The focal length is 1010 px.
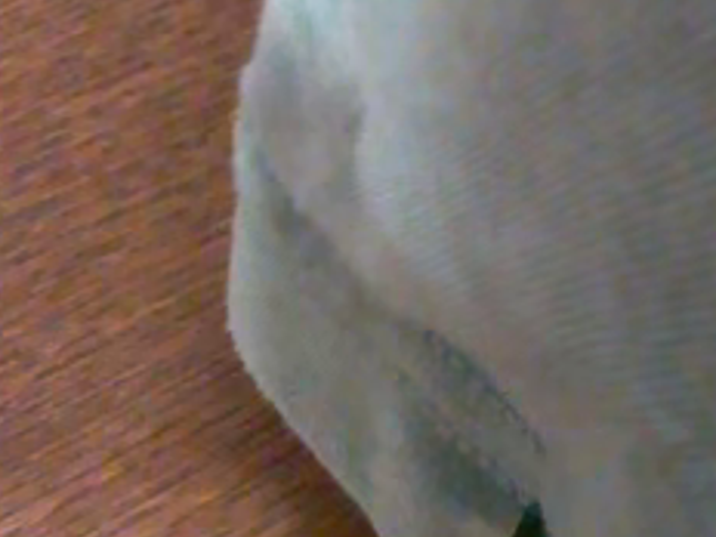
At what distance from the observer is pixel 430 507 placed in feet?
0.348

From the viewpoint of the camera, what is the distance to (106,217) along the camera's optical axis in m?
0.123

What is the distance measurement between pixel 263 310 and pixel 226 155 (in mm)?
20

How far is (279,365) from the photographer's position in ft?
0.372

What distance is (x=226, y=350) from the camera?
0.119 m

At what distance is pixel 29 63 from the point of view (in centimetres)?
12.7

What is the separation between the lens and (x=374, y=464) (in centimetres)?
10.9

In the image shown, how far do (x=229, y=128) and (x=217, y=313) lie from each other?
22mm

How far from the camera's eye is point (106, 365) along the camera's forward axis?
12.0cm

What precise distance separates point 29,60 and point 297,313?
0.046m

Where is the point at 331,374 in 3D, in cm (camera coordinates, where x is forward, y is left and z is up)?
(10.9, 0.2, -1.1)

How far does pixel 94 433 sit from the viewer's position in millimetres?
119

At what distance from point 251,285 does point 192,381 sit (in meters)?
0.013

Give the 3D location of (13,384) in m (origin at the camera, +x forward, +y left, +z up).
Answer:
(0.121, 0.036, -0.012)

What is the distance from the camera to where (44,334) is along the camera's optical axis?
0.121 m

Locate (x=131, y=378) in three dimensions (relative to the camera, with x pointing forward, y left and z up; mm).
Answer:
(119, 24, -12)
